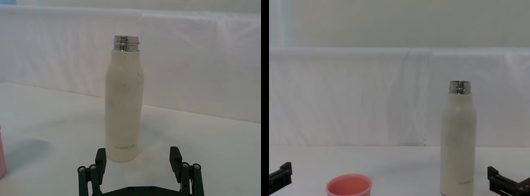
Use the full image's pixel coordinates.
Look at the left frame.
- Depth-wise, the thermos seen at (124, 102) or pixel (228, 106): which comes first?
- The thermos seen at (124, 102)
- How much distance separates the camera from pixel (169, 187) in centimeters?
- 26.1 cm
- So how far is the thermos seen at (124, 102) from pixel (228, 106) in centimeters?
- 39.1 cm
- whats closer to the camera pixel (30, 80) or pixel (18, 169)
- Pixel (18, 169)
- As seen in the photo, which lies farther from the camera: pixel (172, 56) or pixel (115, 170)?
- Pixel (172, 56)
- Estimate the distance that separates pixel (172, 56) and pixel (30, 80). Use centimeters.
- 57.8 cm
